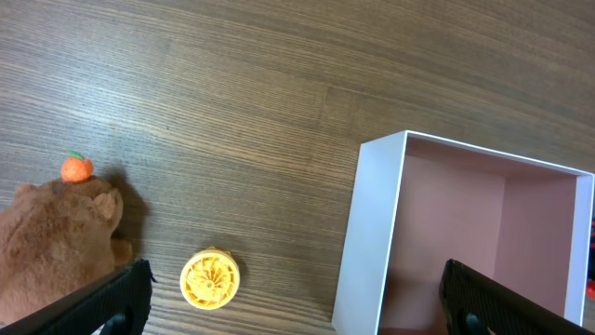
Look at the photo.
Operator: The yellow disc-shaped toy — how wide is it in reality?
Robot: 2.0 inches.
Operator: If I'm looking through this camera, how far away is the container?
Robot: 10.4 inches.
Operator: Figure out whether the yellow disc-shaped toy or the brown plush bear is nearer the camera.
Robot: The brown plush bear.
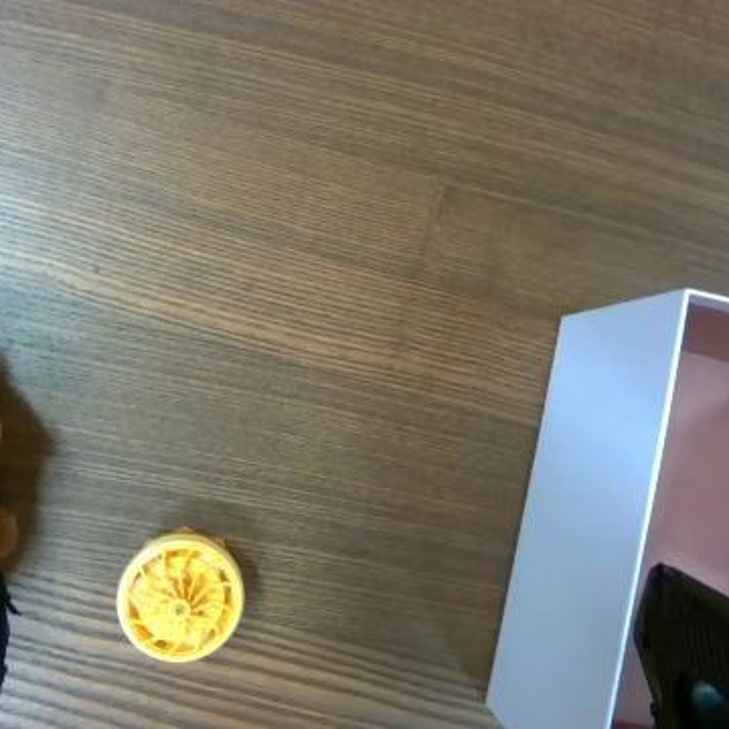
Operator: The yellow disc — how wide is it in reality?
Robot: 2.0 inches.
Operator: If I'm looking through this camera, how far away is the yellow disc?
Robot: 10.5 inches.
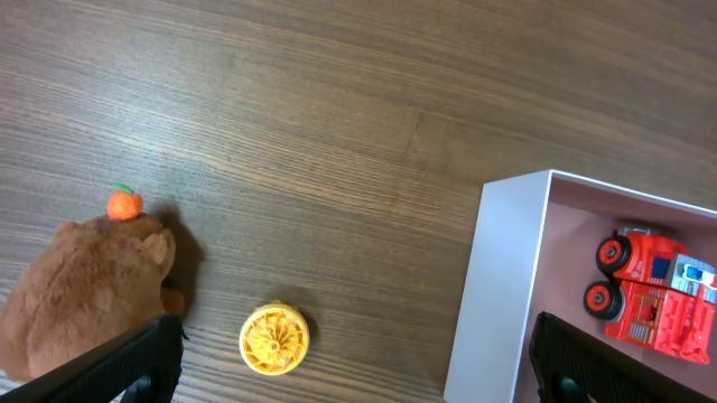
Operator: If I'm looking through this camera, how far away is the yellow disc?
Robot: 10.5 inches.
